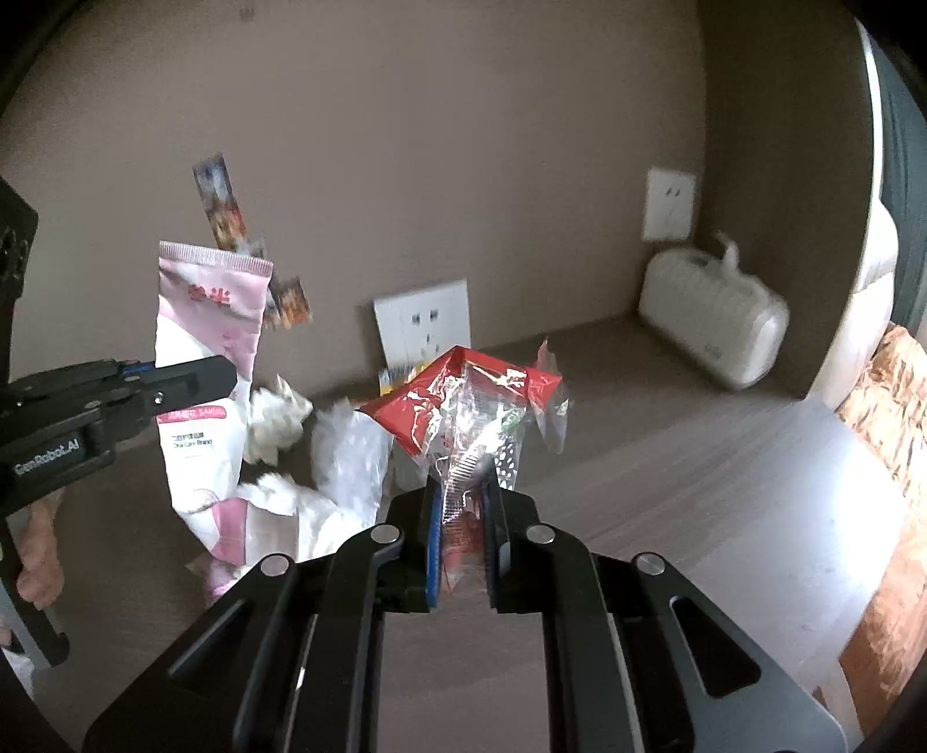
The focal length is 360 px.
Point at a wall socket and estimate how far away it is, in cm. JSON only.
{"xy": [420, 325], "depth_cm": 31.9}
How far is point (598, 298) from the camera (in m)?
0.378
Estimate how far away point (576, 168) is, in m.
0.277
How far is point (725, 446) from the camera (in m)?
0.242
